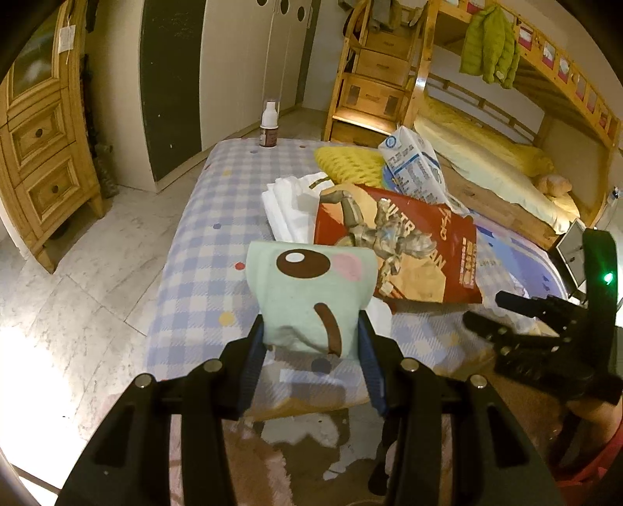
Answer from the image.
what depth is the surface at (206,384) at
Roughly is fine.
about 64 mm

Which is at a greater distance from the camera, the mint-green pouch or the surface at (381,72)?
the surface at (381,72)

